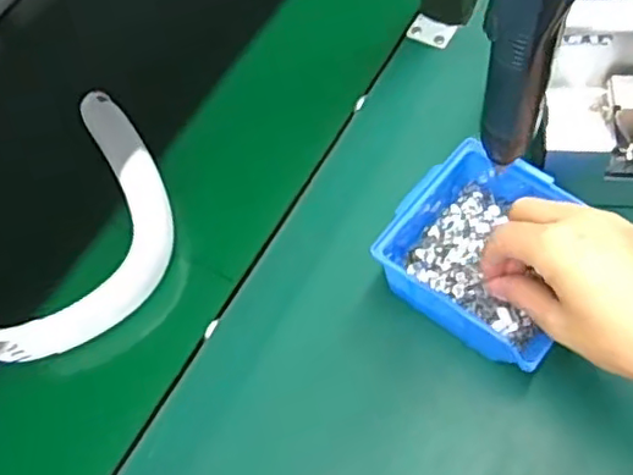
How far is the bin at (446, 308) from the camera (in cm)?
52.4
